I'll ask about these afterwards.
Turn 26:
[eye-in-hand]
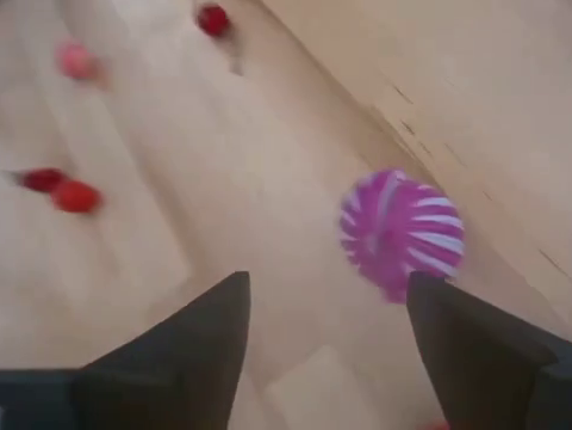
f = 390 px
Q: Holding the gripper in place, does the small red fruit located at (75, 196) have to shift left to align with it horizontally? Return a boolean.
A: False
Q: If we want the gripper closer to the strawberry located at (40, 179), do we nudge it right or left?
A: Left
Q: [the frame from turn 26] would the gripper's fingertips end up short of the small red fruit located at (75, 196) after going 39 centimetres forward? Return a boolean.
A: False
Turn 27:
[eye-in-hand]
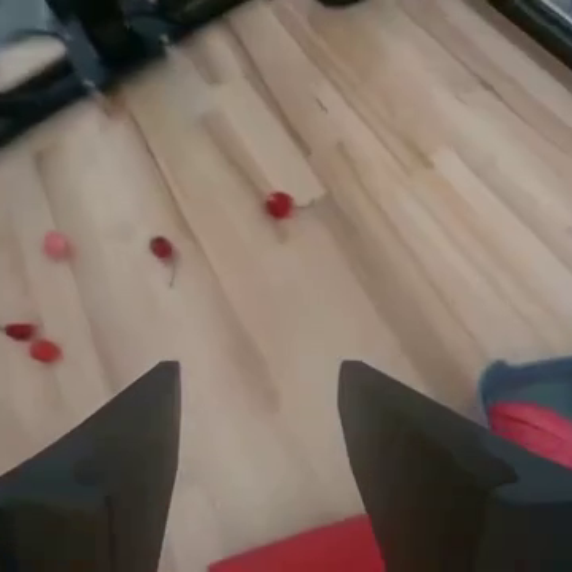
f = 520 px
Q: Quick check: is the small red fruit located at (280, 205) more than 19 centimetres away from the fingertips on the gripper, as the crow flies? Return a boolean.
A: True
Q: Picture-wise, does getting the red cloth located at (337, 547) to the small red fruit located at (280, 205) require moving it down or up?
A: Up
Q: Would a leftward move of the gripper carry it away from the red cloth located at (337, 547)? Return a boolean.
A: True
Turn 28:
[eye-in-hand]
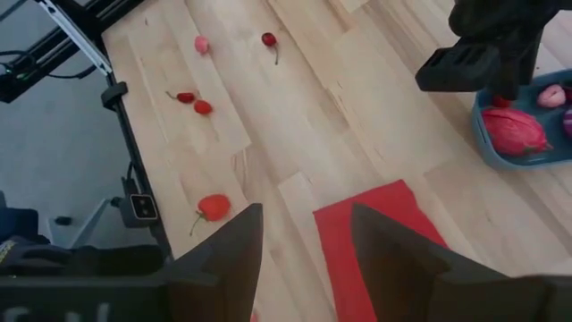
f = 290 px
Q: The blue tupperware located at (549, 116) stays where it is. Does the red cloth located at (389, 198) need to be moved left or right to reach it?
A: Right
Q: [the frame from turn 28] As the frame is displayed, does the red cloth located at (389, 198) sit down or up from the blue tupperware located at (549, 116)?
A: Down
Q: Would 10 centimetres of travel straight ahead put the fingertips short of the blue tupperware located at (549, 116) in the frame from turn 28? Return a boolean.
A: True
